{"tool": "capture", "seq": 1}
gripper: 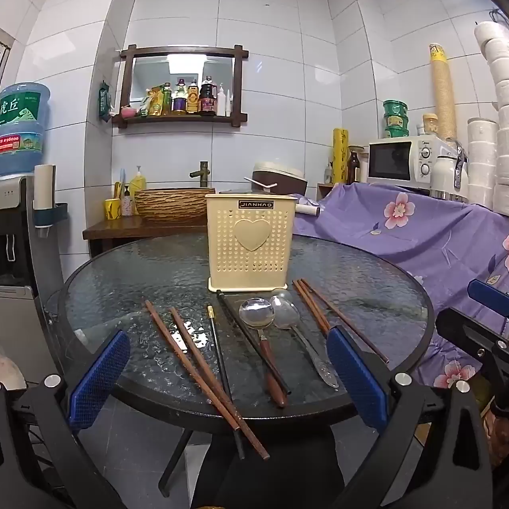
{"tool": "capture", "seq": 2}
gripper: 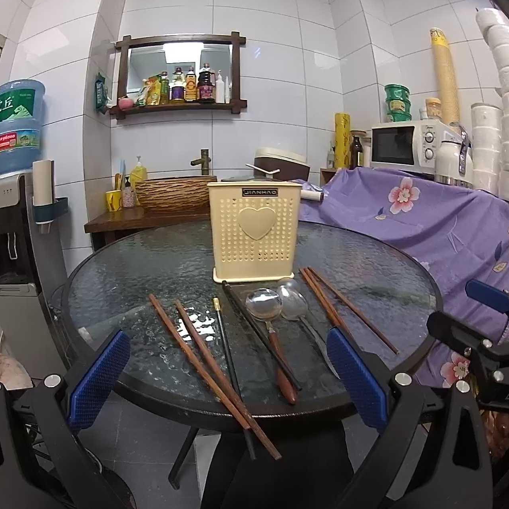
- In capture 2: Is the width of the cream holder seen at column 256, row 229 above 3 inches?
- yes
